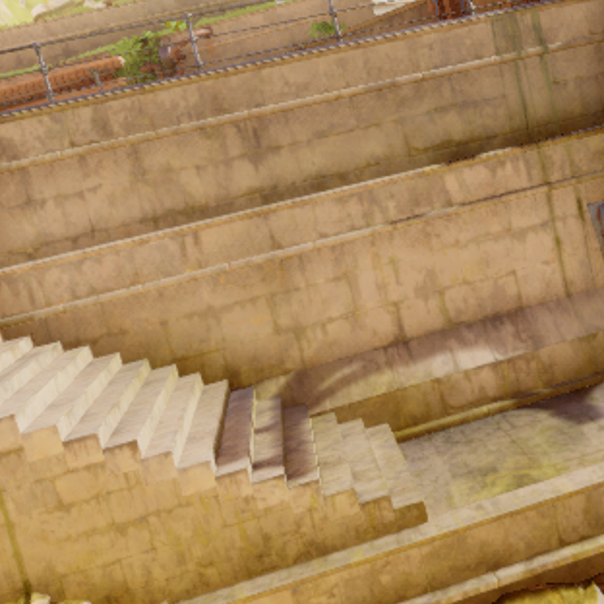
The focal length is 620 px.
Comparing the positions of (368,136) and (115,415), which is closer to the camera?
(115,415)

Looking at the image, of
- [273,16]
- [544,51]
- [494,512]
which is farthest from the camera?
[273,16]

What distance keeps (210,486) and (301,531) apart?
1.12 m

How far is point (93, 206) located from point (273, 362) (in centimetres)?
349

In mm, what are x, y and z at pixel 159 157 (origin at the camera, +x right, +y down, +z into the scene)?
(-2059, -2167, 9137)

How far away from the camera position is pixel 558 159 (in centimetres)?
921

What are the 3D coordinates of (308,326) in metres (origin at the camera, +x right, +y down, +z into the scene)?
(0.14, 0.30, 9.55)

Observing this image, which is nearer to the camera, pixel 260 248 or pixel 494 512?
pixel 494 512

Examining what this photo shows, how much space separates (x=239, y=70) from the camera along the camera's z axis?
8.89 m

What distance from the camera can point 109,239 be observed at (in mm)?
9350

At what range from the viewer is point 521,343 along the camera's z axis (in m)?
9.44

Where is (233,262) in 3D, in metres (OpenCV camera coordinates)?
(-0.97, -0.64, 9.19)

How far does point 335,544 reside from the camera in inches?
289

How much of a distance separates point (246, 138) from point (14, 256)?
370cm

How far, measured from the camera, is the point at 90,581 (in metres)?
7.27

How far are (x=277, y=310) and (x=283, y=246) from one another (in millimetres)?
964

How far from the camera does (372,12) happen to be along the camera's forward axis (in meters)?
14.5

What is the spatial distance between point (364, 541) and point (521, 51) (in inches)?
284

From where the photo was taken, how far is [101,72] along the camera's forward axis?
640 inches

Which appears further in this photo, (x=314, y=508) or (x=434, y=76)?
(x=434, y=76)

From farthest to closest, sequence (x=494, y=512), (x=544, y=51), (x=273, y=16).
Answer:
(x=273, y=16), (x=544, y=51), (x=494, y=512)

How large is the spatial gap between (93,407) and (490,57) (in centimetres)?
743

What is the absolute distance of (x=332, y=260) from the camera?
9361 mm
